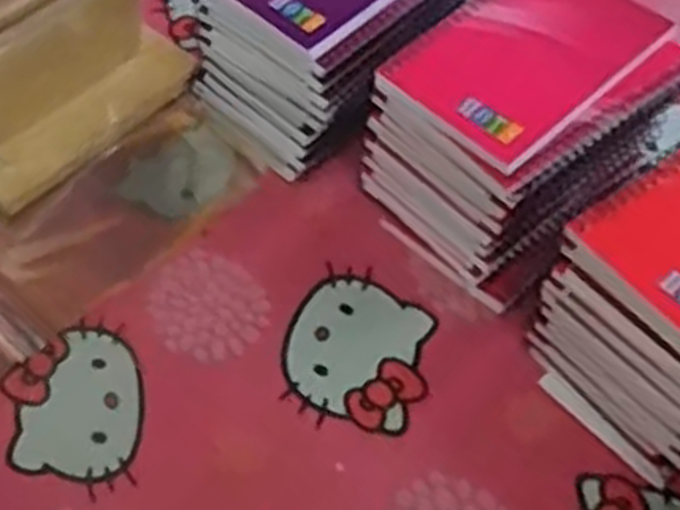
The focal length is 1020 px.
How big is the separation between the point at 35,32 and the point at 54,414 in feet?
0.686

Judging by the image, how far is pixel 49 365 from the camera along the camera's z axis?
508mm

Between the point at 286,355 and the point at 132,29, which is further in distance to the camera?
the point at 132,29

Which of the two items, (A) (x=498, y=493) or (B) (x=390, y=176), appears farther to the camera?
(B) (x=390, y=176)

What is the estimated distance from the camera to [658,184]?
47.6cm

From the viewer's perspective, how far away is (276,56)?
1.703ft

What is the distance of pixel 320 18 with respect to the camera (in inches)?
20.43

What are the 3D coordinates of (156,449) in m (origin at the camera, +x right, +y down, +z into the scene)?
(-0.090, 0.095, 0.492)

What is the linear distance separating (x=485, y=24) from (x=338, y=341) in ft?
0.574

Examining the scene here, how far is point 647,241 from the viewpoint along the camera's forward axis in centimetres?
46.2

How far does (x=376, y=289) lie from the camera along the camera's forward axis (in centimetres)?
55.6

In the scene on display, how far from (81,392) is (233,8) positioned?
8.43 inches

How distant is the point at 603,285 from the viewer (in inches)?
18.30

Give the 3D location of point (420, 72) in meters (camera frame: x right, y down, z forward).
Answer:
(0.037, -0.088, 0.498)

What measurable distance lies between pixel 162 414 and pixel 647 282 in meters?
0.230

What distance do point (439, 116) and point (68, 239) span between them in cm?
21.8

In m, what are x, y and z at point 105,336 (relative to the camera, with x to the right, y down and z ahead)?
(-0.122, 0.043, 0.520)

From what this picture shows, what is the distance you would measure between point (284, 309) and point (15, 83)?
0.193 m

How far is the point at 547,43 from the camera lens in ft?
1.693

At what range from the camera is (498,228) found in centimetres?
51.4
